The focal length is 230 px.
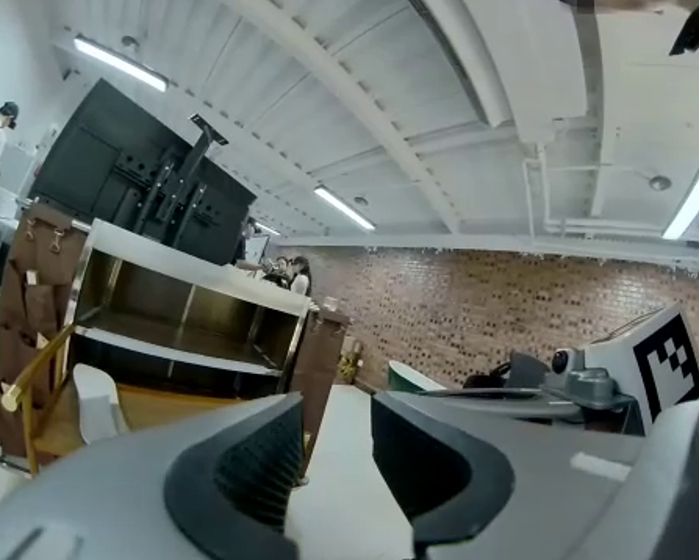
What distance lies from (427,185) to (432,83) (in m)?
1.259

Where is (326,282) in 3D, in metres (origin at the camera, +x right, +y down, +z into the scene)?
(-0.501, 0.050, 5.003)

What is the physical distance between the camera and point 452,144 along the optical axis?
205.6 centimetres

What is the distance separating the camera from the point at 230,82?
188.9 centimetres

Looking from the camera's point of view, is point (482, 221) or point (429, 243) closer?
point (482, 221)

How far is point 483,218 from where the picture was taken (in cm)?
311.1

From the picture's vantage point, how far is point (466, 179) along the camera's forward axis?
250.1 centimetres

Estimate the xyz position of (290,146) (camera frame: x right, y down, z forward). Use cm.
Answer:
(-78.9, -180.7, 288.0)

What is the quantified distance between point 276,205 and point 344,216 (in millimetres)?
1616

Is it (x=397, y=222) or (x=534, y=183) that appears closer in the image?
(x=534, y=183)

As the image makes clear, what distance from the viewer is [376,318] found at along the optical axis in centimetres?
397.4

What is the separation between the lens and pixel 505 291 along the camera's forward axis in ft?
9.132

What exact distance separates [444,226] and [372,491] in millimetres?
3544

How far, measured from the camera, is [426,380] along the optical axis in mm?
2818

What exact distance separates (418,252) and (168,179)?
3.515 m

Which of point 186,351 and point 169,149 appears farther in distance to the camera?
point 169,149

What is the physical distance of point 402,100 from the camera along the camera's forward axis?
1.770m
